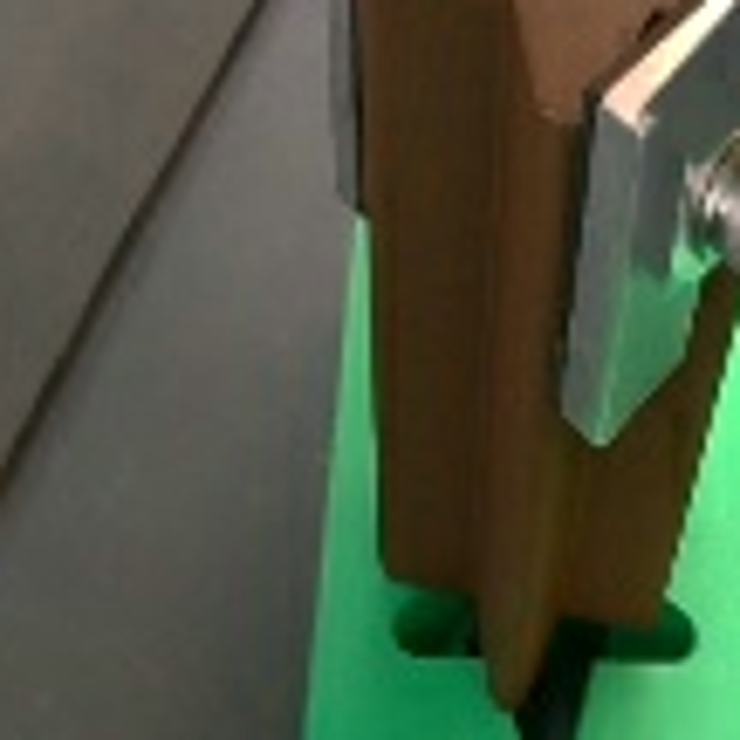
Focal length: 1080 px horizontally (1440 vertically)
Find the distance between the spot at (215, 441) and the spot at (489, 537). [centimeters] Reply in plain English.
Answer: The estimated distance from the spot at (489, 537) to the spot at (215, 441) is 14 centimeters.
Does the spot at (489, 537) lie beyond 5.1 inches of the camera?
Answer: yes
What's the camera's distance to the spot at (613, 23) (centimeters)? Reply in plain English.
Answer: From the viewpoint of this photo, the spot at (613, 23) is 13 centimeters away.
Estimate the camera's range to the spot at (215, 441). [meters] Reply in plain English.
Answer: The z-distance from the camera to the spot at (215, 441) is 0.30 meters.
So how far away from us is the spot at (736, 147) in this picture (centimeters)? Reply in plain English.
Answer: The estimated depth of the spot at (736, 147) from the camera is 12 centimeters.
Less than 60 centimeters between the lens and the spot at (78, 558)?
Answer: yes
